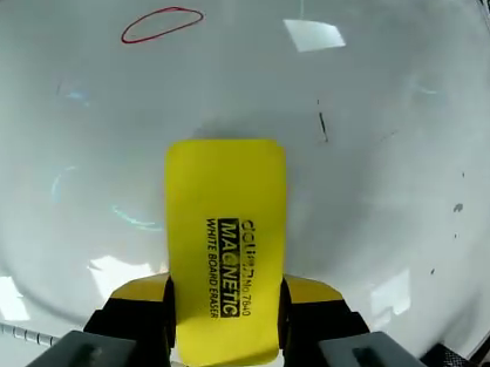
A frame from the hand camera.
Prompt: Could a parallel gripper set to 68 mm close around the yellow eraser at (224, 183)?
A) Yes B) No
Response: A

